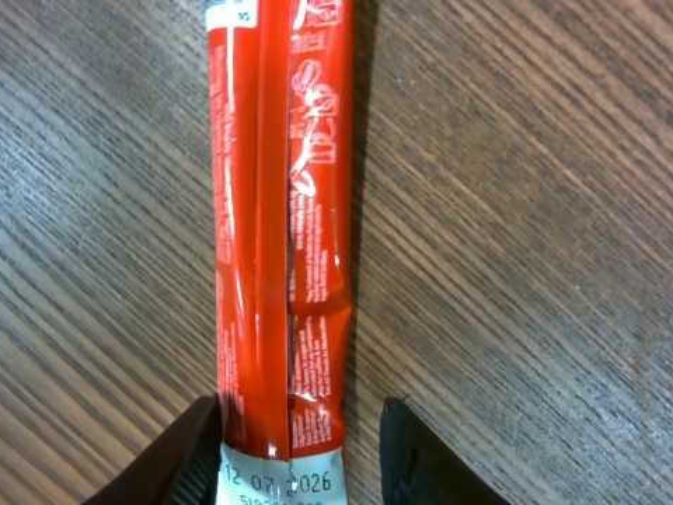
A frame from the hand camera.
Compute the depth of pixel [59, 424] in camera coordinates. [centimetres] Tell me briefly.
Approximately 11.4 centimeters.

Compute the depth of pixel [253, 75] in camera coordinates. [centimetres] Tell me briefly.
Approximately 8.0 centimeters.

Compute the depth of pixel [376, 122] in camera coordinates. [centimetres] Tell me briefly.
Approximately 9.0 centimeters.

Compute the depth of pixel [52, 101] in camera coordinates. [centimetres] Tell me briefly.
Approximately 9.6 centimeters.

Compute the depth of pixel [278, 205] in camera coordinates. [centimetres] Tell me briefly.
Approximately 8.4 centimeters.

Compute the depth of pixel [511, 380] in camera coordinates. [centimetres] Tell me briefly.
Approximately 9.9 centimeters.

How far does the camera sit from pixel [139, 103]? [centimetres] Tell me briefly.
Looks like 9.4 centimeters.

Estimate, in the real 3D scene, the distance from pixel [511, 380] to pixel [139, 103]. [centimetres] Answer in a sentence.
It's about 9.9 centimeters.

